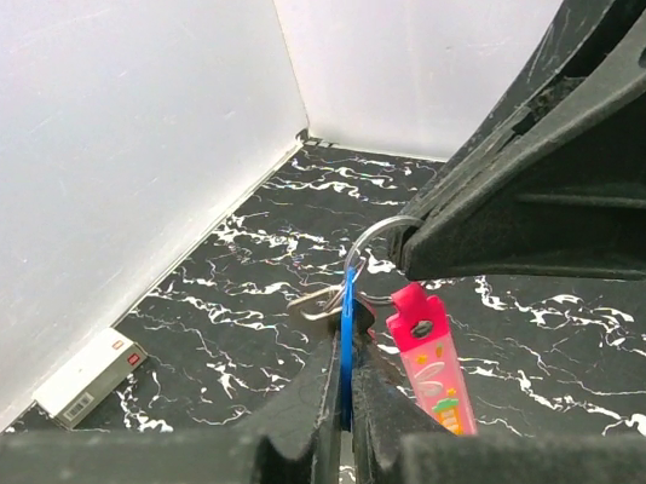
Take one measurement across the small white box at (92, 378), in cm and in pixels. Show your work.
True size ≈ 6.0 cm
Edges: (73, 358), (107, 394)
Apparent size = sqrt((107 - 73)^2 + (394 - 358)^2) = 50 px
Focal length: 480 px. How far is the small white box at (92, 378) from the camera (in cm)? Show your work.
Distance = focal length * true size / apparent size = 480 * 6.0 / 50 = 57.6 cm
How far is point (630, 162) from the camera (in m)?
0.135
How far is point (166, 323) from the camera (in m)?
0.611
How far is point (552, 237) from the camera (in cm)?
14.1
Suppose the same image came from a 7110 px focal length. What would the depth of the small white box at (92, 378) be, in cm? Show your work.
Distance = focal length * true size / apparent size = 7110 * 6.0 / 50 = 853.2 cm
